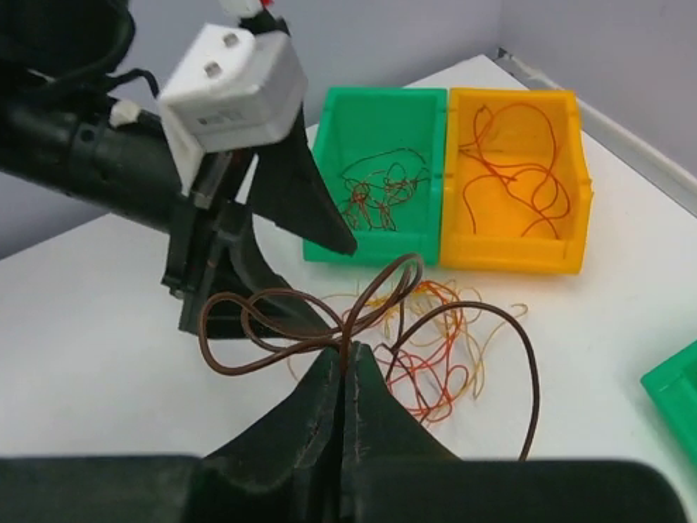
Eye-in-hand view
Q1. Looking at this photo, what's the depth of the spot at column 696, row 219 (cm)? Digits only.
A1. 51.7

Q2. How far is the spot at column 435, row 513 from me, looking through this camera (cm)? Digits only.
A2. 3.1

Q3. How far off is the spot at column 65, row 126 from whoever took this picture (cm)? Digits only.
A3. 26.4

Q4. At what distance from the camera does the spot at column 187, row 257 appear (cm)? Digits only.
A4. 26.9

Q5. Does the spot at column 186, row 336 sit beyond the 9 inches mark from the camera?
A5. yes

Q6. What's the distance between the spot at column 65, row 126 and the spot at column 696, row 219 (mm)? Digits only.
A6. 529

